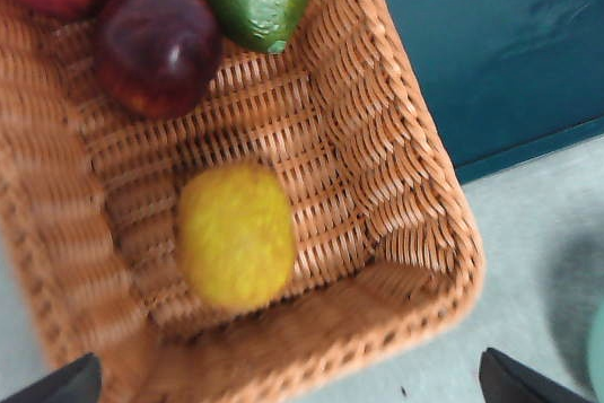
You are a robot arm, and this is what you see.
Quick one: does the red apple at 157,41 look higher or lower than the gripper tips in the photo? higher
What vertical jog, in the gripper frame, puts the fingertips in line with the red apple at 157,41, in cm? 7 cm up
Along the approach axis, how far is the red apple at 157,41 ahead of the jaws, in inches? about 6 in
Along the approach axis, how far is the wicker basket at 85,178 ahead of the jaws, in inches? about 6 in
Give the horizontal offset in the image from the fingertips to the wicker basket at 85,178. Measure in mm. 109 mm to the left
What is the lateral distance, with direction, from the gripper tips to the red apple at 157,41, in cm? 6 cm to the left
